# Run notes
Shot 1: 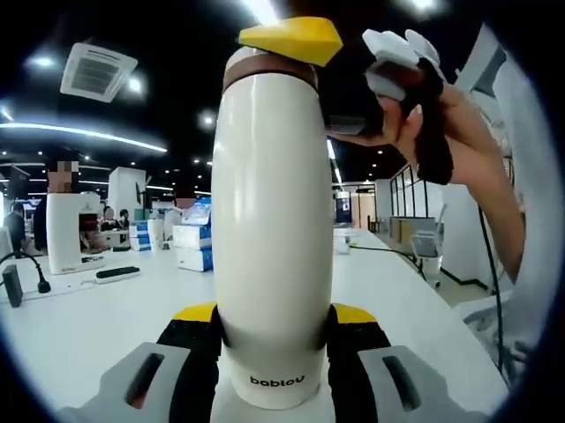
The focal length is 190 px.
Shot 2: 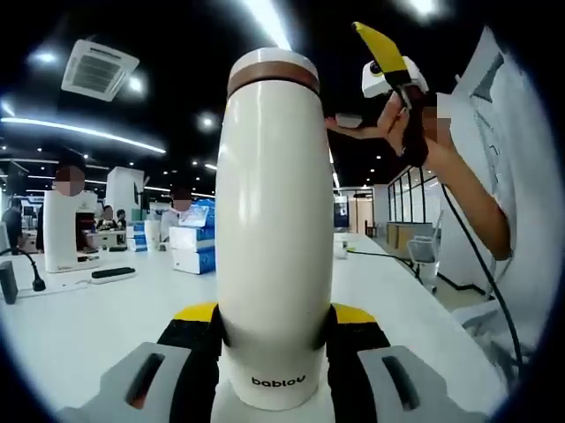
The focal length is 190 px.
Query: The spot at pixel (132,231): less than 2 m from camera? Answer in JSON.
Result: {"answer": true}
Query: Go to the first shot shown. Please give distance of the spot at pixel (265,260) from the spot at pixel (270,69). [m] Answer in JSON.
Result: {"answer_m": 0.083}
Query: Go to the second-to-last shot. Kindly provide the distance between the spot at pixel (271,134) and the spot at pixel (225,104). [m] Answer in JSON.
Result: {"answer_m": 0.032}
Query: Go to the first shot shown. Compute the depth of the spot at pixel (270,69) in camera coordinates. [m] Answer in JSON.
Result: {"answer_m": 0.065}
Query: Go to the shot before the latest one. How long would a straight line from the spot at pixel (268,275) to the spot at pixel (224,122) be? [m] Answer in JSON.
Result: {"answer_m": 0.068}
